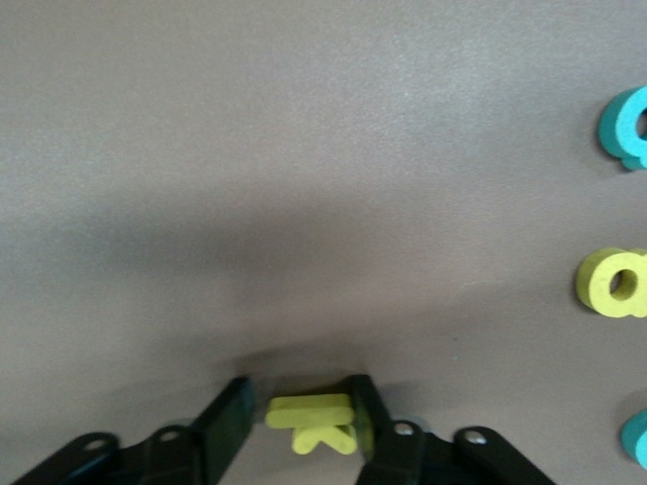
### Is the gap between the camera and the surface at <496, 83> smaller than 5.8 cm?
no

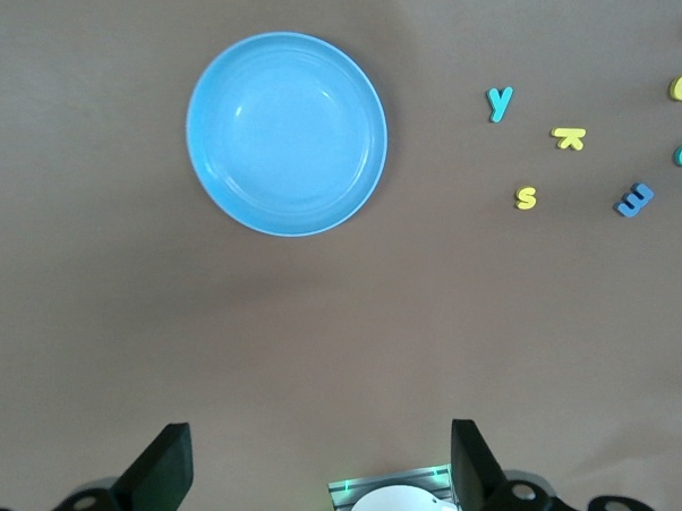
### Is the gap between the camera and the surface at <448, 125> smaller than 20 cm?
no

